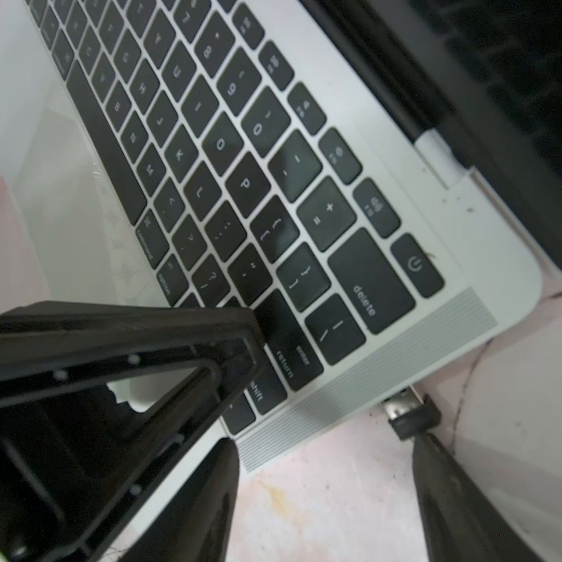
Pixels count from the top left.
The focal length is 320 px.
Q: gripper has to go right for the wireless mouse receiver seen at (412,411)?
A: yep
